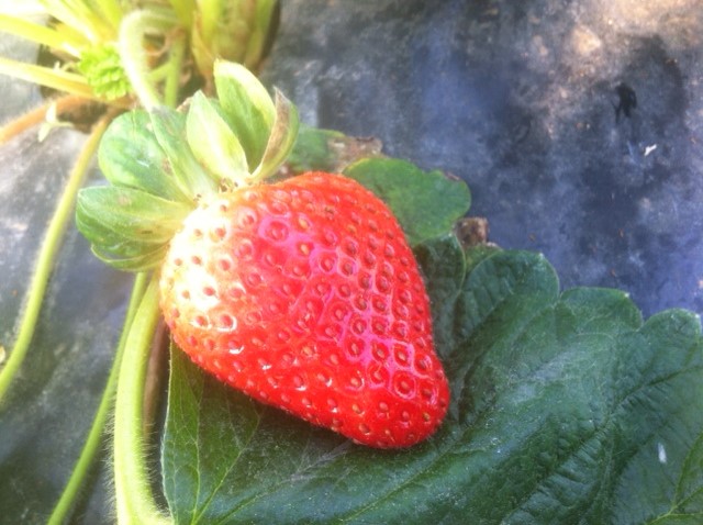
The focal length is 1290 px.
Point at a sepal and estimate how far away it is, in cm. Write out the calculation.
Pixel: (126, 223)
Edges: (76, 218), (177, 230)
Apparent size = √((177 - 76)² + (230 - 218)²) = 102 px
Real size ≈ 1.3 cm
Depth = focal length × real size / apparent size = 1290 × 1.3 / 102 = 16.4 cm
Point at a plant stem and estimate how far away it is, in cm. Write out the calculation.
Pixel: (140, 53)
Edges: (144, 10), (144, 108)
Apparent size = 108 - 10 = 98 px
Real size ≈ 1.4 cm
Depth = focal length × real size / apparent size = 1290 × 1.4 / 98 = 18.4 cm
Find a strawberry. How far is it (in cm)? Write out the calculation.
Pixel: (271, 265)
Edges: (126, 116), (433, 429)
Apparent size = √((433 - 126)² + (429 - 116)²) = 438 px
Real size ≈ 5.5 cm
Depth = focal length × real size / apparent size = 1290 × 5.5 / 438 = 16.2 cm
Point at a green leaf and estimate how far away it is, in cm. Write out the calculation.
Pixel: (414, 196)
Edges: (353, 164), (458, 218)
Apparent size = √((458 - 353)² + (218 - 164)²) = 118 px
Real size ≈ 1.7 cm
Depth = focal length × real size / apparent size = 1290 × 1.7 / 118 = 18.6 cm
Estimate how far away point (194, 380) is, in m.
0.166
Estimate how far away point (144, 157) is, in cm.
17.1
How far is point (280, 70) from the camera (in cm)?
21.4
